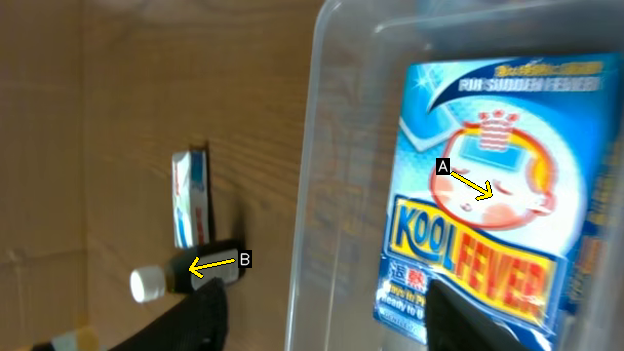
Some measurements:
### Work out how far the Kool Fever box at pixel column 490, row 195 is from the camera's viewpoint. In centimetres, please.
About 18.0 centimeters.

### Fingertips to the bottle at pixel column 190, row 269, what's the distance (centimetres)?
About 28.0 centimeters.

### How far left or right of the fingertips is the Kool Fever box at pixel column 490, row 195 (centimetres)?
9.0 centimeters to the right.

